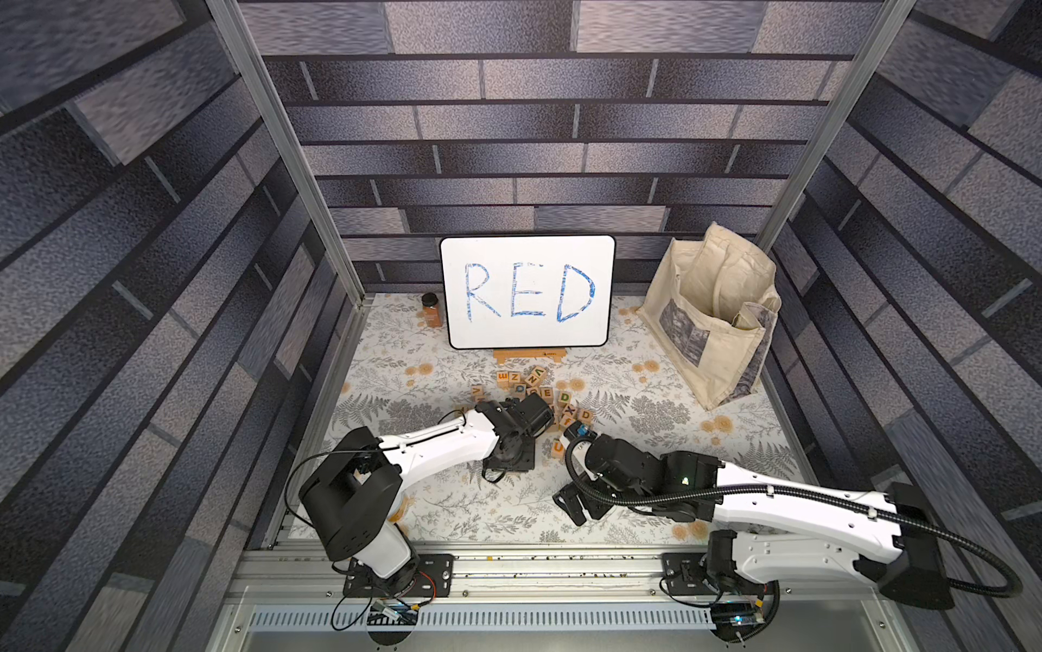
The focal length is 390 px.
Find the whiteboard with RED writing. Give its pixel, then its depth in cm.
(501, 292), 97.9 cm
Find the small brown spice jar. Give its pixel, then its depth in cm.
(432, 311), 110.0 cm
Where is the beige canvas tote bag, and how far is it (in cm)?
(711, 302), 105.5 cm
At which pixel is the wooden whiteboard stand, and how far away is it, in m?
(501, 354), 1.047 m
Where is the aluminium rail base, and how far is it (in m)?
(828, 600), 0.764 m
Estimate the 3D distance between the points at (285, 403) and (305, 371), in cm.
10.3
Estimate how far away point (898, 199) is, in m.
0.71
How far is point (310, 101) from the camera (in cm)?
83.4
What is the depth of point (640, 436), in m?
0.94
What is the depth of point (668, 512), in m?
0.51
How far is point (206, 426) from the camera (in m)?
0.68
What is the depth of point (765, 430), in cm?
94.7
